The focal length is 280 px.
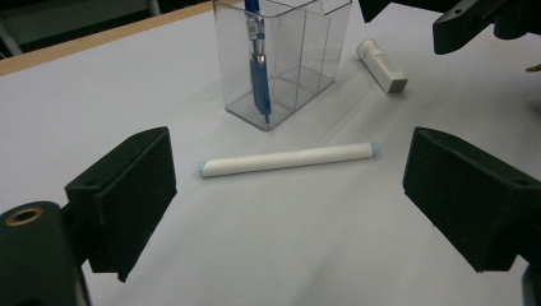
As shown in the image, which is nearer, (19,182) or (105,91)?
(19,182)

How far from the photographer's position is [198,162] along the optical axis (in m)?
0.230

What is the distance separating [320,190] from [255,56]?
115mm

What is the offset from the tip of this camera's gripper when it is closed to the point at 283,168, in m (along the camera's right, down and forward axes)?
(0.006, 0.017, 0.119)

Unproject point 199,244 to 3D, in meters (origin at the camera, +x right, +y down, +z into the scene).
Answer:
(-0.046, 0.059, 0.180)

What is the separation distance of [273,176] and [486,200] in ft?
0.533

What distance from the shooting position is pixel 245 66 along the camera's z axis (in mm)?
225

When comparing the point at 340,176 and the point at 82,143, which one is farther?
the point at 82,143

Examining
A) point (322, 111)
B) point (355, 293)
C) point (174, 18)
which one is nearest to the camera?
point (355, 293)

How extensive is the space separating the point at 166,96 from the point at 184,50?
11.1cm

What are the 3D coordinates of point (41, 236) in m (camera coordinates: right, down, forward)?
(-0.044, 0.016, 0.053)

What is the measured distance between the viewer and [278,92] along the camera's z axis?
238mm

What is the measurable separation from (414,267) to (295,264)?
0.074 meters

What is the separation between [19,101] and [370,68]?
0.386 metres

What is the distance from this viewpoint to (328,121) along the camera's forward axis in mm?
272

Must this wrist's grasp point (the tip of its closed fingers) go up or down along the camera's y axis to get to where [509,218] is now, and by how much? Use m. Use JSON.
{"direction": "down", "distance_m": 0.020}

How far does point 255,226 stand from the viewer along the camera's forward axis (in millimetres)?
190

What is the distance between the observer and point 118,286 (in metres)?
0.160

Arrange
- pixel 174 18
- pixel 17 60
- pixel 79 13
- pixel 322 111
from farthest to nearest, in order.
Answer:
pixel 79 13, pixel 174 18, pixel 17 60, pixel 322 111

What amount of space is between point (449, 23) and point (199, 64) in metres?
0.278

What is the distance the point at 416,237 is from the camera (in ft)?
0.610

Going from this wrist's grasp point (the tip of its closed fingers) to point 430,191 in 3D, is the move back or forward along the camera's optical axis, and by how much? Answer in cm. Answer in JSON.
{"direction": "back", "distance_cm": 2.1}

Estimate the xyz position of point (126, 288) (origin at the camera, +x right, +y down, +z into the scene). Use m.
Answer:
(-0.083, 0.079, 0.160)

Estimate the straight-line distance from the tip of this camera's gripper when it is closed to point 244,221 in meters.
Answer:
0.102

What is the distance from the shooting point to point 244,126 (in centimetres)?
26.4

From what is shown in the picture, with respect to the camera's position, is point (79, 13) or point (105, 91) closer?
point (105, 91)

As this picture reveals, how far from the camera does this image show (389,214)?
0.198 meters
